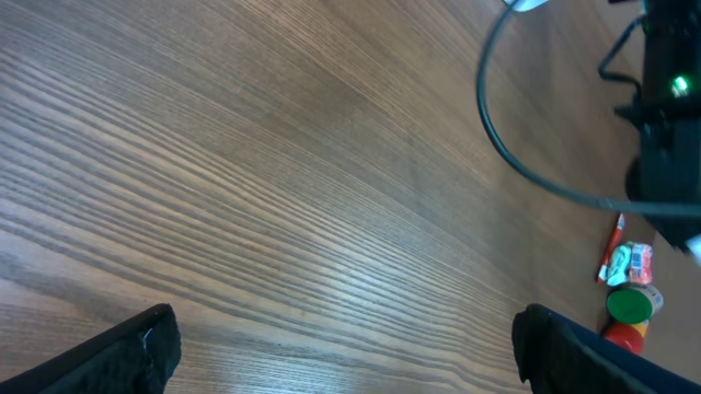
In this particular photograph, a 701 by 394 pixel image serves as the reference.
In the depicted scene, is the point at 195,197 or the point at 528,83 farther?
the point at 528,83

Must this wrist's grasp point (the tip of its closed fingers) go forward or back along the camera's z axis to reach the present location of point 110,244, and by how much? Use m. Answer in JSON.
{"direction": "forward", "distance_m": 0.163}

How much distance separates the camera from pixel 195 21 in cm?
27.7

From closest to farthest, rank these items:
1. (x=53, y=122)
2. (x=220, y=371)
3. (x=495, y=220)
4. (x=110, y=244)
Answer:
(x=53, y=122)
(x=110, y=244)
(x=220, y=371)
(x=495, y=220)

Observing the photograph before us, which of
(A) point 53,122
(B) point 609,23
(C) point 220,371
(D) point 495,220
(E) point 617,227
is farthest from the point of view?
(E) point 617,227

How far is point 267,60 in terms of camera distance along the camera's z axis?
12.23 inches

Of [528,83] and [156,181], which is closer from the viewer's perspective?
[156,181]

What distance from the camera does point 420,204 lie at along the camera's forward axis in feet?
1.378

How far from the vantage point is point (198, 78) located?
282 millimetres

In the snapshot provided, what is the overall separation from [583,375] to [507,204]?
1.555 ft

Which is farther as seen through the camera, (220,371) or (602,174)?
(602,174)

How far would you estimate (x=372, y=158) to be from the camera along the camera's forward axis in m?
0.379

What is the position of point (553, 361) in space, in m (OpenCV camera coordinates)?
(0.047, 0.038, 0.082)

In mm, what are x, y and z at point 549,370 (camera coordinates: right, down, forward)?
(47, 41, 84)

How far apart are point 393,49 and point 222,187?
231mm

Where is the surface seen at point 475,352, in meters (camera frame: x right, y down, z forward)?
(0.176, 0.219, 0.499)

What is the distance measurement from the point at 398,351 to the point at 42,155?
0.384m

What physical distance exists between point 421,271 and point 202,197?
0.869 ft

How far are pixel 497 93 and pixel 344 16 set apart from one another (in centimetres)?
24.8

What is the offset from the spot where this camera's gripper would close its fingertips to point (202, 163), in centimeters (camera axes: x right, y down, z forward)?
(-12.0, -6.2, 19.3)

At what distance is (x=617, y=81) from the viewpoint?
0.665 metres

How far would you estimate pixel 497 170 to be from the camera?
0.493 metres

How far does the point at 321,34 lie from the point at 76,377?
0.332 metres

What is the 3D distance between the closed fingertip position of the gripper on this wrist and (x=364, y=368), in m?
0.338

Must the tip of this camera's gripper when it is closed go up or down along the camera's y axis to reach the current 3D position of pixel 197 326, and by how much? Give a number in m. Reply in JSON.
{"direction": "down", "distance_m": 0.074}

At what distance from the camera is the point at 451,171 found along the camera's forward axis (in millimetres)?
444

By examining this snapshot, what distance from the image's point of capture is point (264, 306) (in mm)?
326
